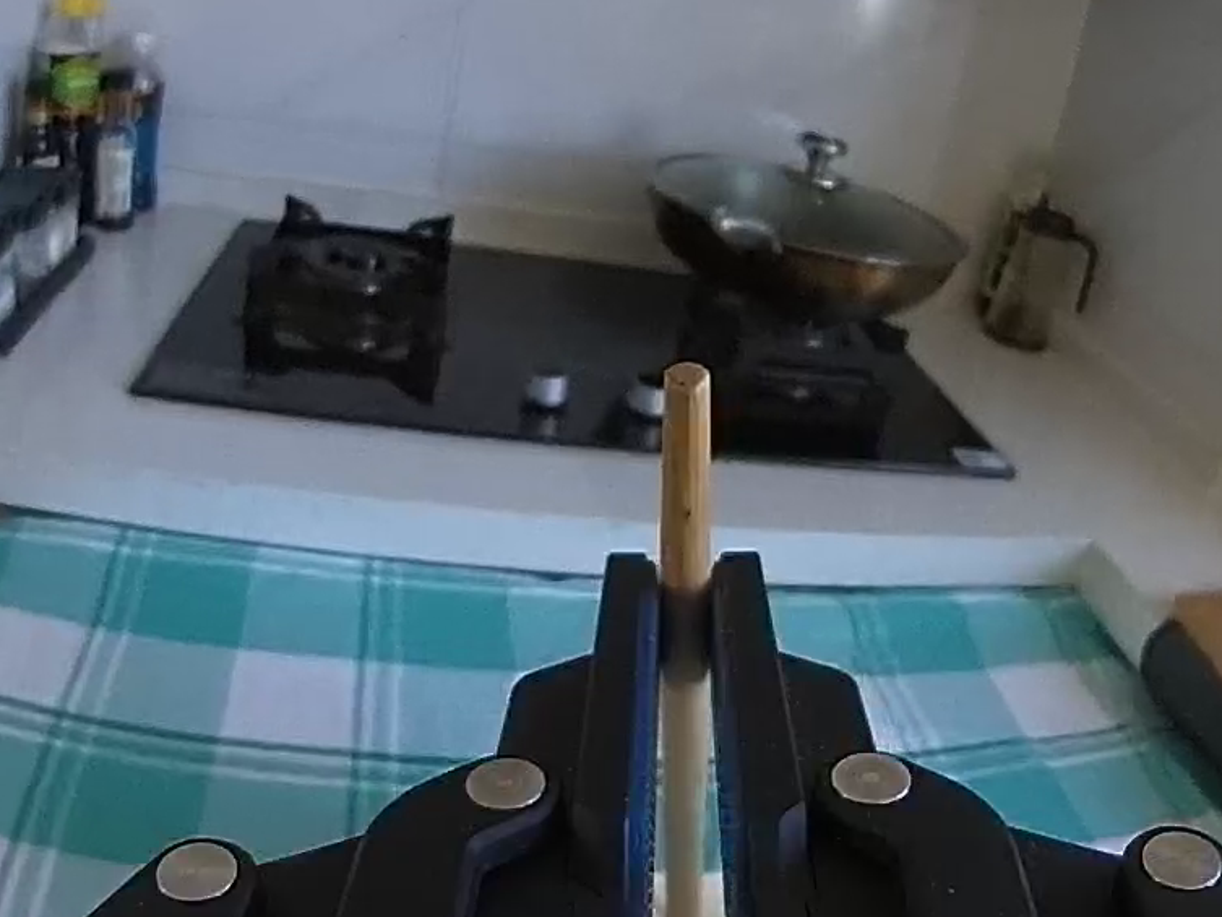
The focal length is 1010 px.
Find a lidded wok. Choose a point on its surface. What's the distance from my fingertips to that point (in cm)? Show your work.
Where the fingertips would meet: pixel (670, 589), depth ≈ 13.1 cm
Lidded wok: pixel (804, 226), depth ≈ 87.1 cm
Ahead = object depth - fingertip depth = 87.1 - 13.1 = 74.0 cm
Right of the fingertips ≈ 11.5 cm
Down from the fingertips ≈ -12.4 cm
Total distance = sqrt(ahead^2 + right^2 + down^2) = sqrt(74.0^2 + 11.5^2 + (-12.4)^2) = 75.9 cm
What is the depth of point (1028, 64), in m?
1.237
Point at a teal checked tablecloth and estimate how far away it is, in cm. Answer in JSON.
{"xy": [114, 714], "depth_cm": 47.8}
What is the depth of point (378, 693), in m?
0.557
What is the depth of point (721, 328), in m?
0.973
